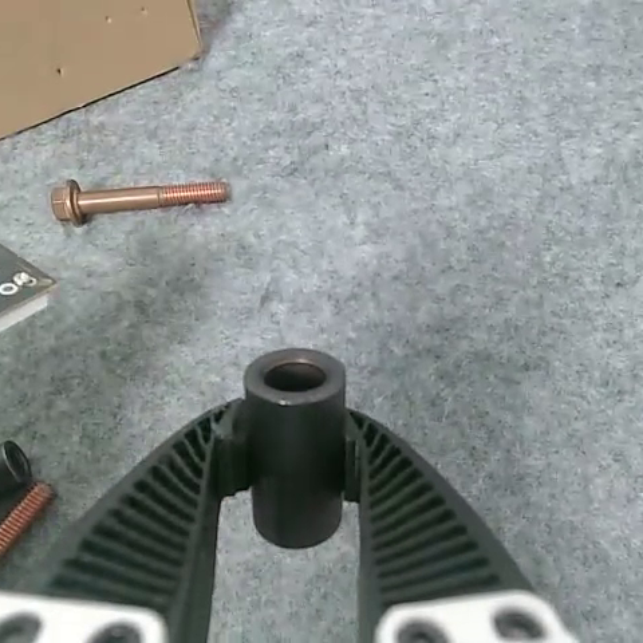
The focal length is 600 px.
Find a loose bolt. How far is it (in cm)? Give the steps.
Pixel: (137, 198)
Opposite edges: (51, 202), (220, 202)
Apparent span = 220 - 51 = 169 px
Real span ≈ 7.2 cm
Distance = focal length · real span / apparent span = 600 · 7.2 / 169 = 25.6 cm
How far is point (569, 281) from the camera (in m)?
0.257
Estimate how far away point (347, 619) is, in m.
0.206
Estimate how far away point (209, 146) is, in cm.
29.3
